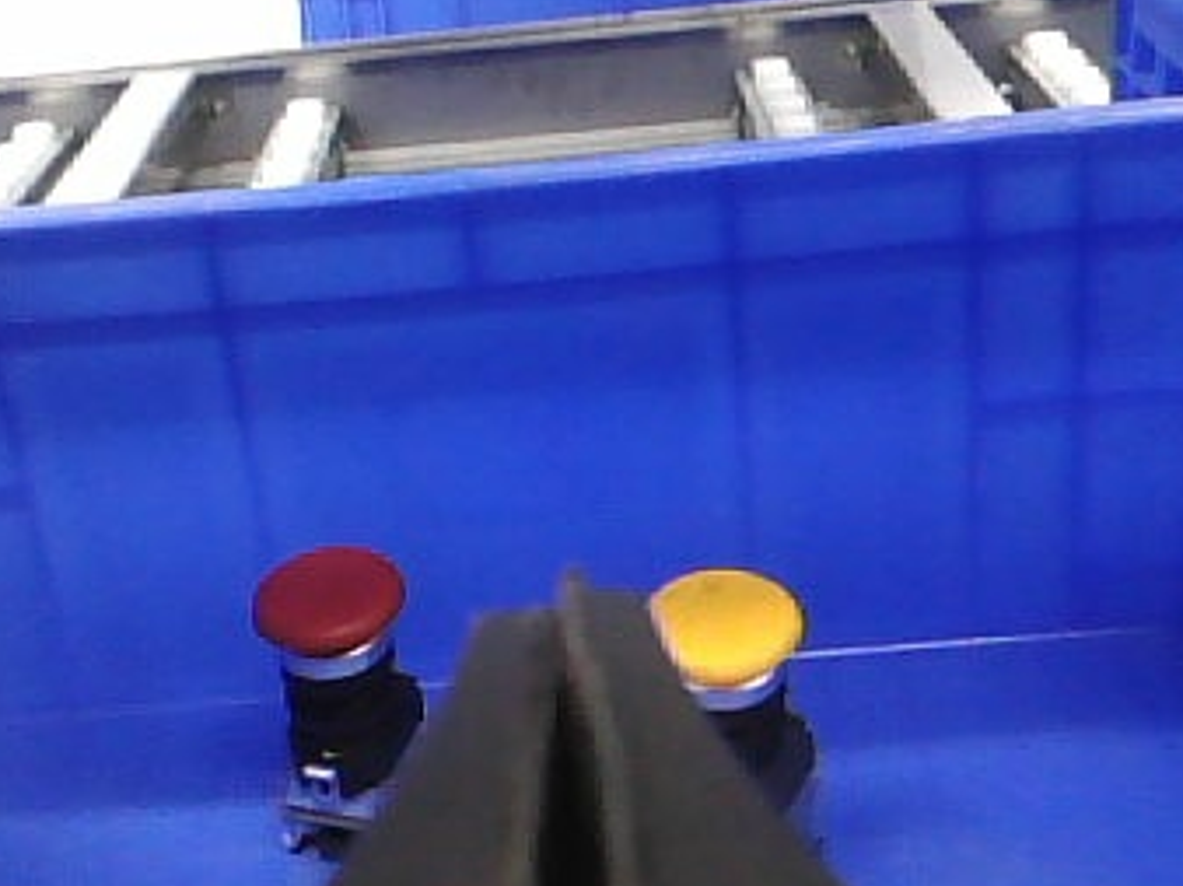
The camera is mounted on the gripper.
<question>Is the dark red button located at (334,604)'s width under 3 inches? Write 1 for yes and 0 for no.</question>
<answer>1</answer>
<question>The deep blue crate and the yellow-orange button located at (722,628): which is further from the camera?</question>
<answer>deep blue crate</answer>
